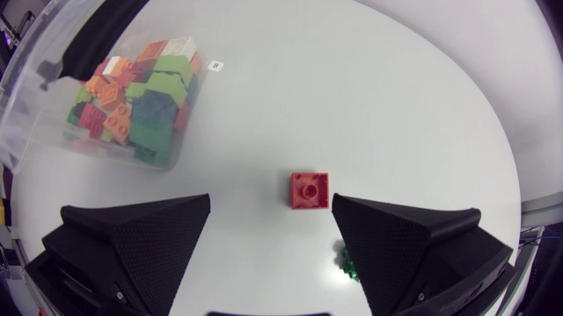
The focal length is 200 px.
- the spot at pixel x=356, y=235 vs the spot at pixel x=369, y=73 nearer: the spot at pixel x=356, y=235
- viewer distance to the spot at pixel x=183, y=64: 16.7 cm
- the spot at pixel x=149, y=224 z-depth: 5.0 cm
- Euclidean distance the spot at pixel x=382, y=31 to the spot at pixel x=312, y=166: 26.2 cm
- the spot at pixel x=312, y=166 observed depth: 19.4 cm
- estimated depth of the spot at pixel x=420, y=79: 22.9 cm
- the spot at pixel x=382, y=31 depth estimate: 25.4 cm
